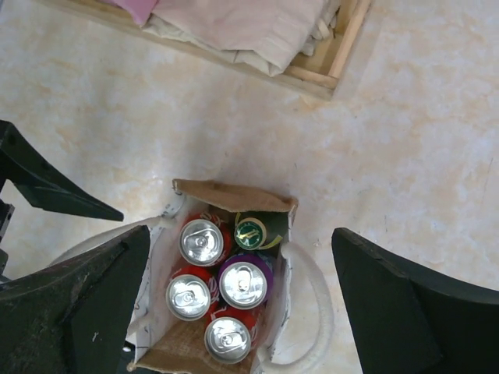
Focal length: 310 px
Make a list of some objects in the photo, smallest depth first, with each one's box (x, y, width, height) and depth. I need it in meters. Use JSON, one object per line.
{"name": "green bottle", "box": [235, 212, 53, 38], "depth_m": 0.339}
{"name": "red soda can", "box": [204, 305, 60, 59], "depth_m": 0.342}
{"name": "purple soda can", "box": [218, 252, 56, 57], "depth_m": 0.343}
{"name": "red soda can", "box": [179, 213, 53, 53], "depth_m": 0.350}
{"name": "red soda can", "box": [165, 265, 55, 56], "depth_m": 0.351}
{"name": "beige folded cloth", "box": [144, 0, 196, 76], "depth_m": 0.361}
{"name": "wooden tray", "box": [37, 0, 335, 100], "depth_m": 0.396}

